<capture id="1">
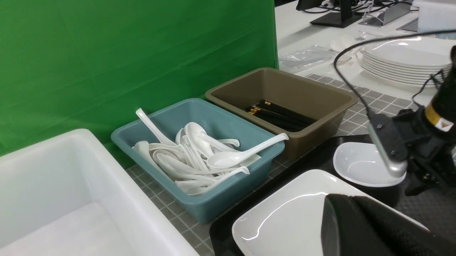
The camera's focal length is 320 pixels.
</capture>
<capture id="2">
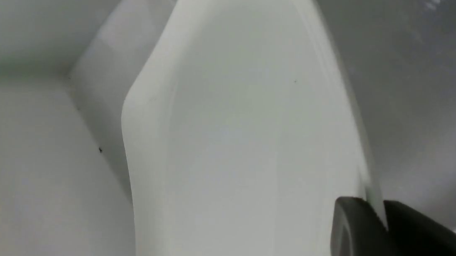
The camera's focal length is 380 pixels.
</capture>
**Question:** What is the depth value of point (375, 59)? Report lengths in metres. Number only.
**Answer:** 0.257

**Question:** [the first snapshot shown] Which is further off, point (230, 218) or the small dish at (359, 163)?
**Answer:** small dish at (359, 163)

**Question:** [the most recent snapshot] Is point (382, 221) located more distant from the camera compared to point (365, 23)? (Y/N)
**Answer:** N

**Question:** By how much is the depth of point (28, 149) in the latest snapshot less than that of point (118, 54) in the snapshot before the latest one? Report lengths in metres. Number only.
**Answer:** 0.302

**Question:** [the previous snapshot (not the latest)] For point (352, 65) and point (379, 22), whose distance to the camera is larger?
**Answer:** point (379, 22)

